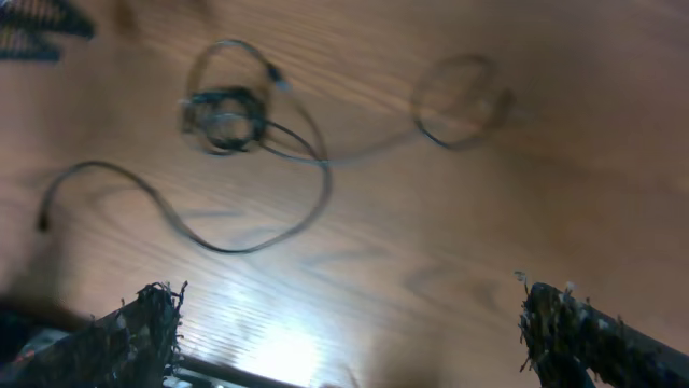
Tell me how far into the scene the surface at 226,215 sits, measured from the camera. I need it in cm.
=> That's 46.8 cm.
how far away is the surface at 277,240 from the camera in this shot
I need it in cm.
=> 46.5 cm or so.
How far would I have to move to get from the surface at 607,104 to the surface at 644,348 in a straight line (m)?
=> Approximately 0.531 m.
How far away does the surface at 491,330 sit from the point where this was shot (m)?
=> The depth is 0.450 m.
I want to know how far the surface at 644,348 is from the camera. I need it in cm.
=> It's 6.1 cm away.
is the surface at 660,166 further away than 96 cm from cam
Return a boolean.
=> false
